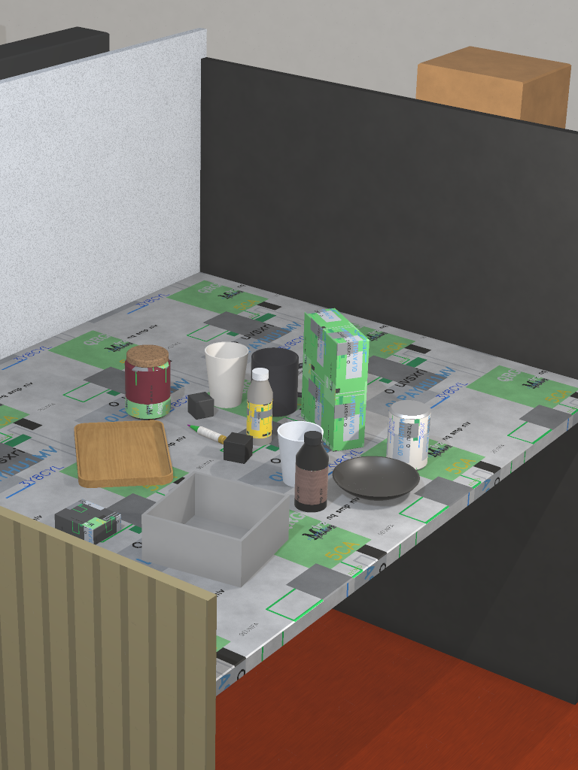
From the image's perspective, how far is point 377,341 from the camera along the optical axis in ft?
11.50

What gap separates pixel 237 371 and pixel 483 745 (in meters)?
0.99

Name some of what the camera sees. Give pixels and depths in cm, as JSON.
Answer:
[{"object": "bowl", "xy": [375, 477], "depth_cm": 293.2}, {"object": "jar", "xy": [147, 382], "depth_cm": 308.8}]

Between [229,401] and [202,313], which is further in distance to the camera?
[202,313]

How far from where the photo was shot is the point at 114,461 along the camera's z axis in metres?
2.96

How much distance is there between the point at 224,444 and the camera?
2973mm

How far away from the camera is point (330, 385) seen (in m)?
3.00

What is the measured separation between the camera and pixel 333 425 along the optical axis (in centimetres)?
301.1

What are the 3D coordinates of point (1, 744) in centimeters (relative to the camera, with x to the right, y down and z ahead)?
(-46.0, 57.4, 266.2)

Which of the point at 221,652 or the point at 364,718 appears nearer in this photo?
the point at 221,652

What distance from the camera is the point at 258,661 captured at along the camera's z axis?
245.0cm

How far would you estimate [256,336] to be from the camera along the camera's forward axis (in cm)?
351.1

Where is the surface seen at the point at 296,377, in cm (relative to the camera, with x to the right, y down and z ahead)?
(1.4, -1.4, 315.1)

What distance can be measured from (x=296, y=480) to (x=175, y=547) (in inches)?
11.31

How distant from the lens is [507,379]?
10.972ft

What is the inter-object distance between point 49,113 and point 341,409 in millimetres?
864

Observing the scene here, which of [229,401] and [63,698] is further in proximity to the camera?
[229,401]

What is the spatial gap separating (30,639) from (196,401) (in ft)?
2.38
